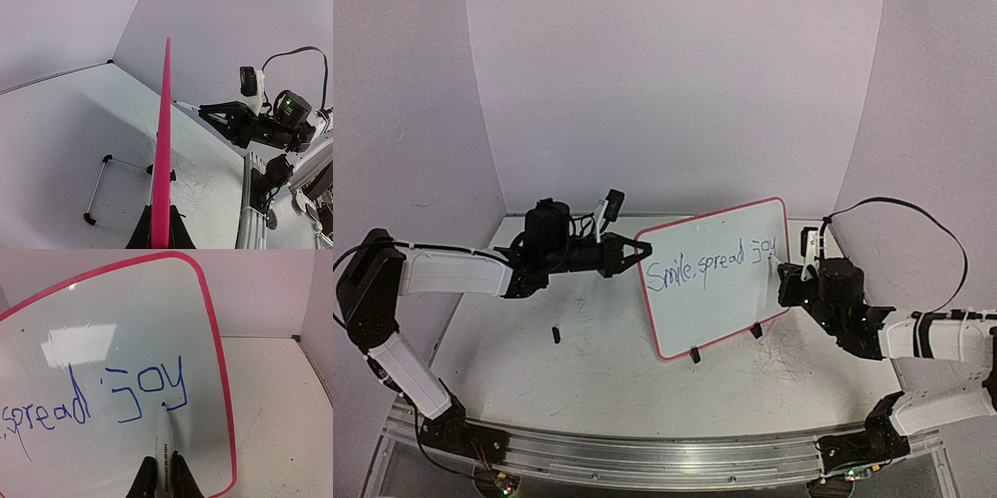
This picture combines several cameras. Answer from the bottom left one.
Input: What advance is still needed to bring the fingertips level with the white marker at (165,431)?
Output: 22 mm
